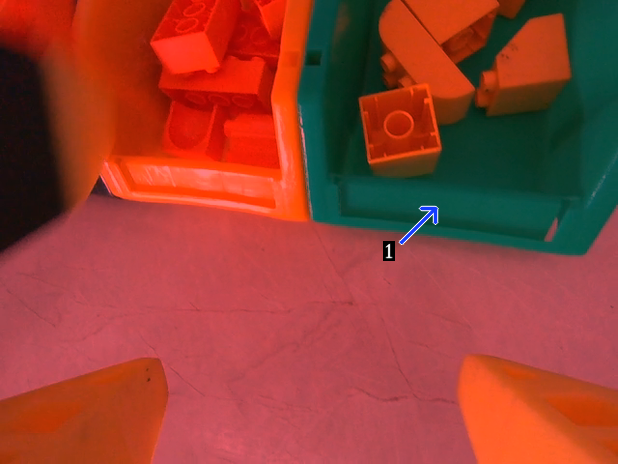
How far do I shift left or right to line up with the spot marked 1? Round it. 5 cm to the right.
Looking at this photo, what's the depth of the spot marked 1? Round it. Around 16 cm.
